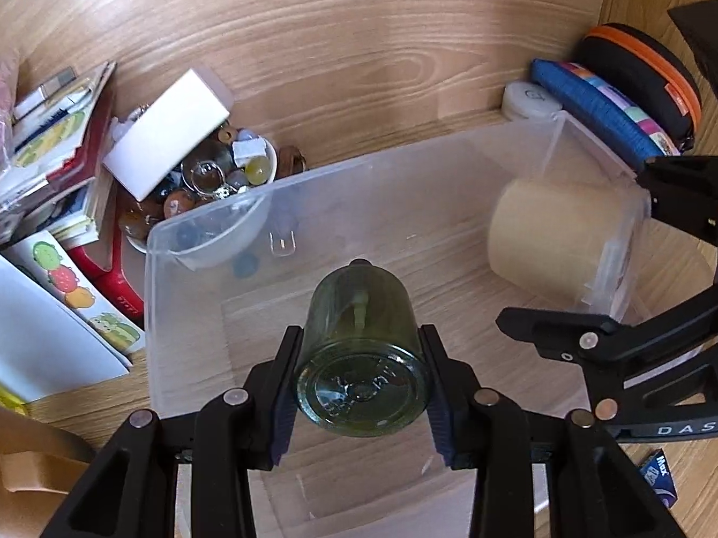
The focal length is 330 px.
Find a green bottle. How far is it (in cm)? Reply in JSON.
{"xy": [360, 334], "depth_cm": 8.2}
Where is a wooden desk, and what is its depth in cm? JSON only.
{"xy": [363, 40], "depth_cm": 21.2}
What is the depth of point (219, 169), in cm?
17.3
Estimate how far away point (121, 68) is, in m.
0.148
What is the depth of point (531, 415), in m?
0.071
